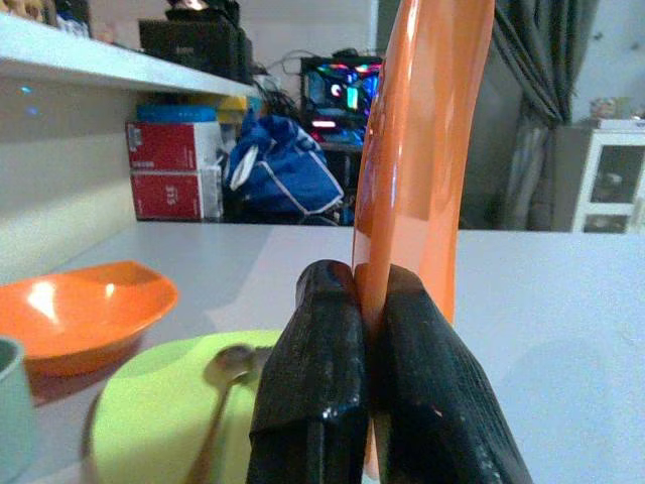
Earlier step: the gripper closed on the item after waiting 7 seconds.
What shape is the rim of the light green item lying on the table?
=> Its rim is round.
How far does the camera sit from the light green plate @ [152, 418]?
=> About 0.307 meters.
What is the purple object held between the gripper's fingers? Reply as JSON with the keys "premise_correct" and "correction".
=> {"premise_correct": false, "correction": "The object held between the gripper's fingers is orange, not purple."}
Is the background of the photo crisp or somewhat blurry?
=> Somewhat blurry
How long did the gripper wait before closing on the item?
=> 7 seconds
